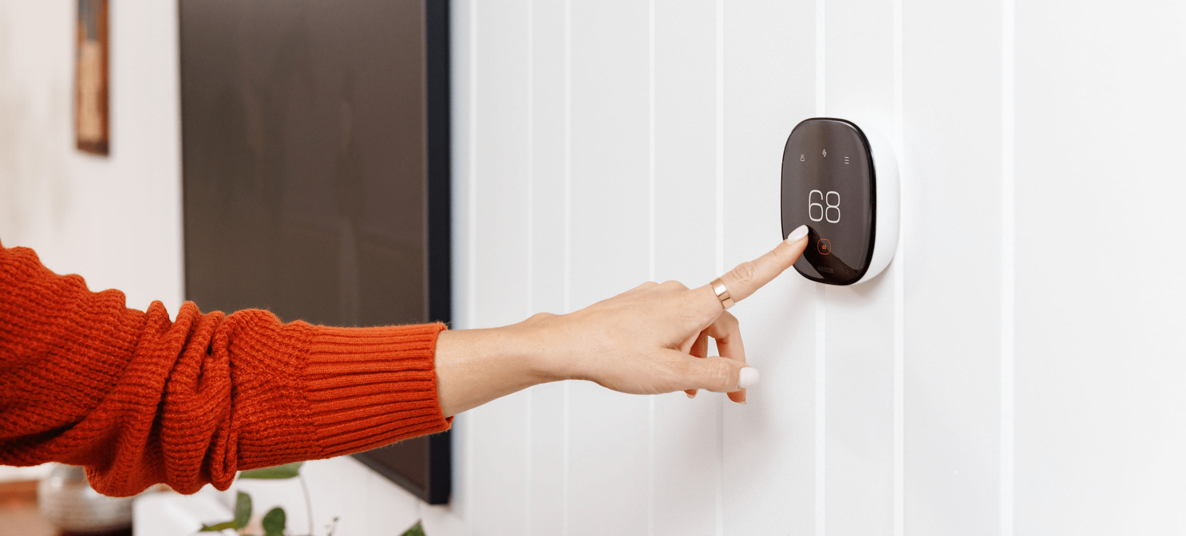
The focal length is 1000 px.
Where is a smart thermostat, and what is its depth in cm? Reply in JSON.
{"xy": [840, 200], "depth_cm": 62.6}
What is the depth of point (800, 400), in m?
0.692
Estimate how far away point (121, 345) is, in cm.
68.5
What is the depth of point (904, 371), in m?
0.616
